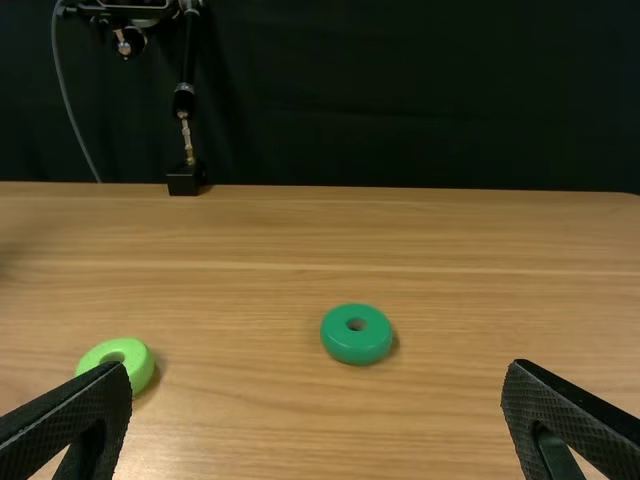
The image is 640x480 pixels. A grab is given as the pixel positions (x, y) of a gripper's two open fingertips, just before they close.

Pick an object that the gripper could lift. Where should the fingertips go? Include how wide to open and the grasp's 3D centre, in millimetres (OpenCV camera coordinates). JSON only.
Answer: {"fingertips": [[309, 335], [404, 344]], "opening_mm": 78, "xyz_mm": [35, 82, 322]}

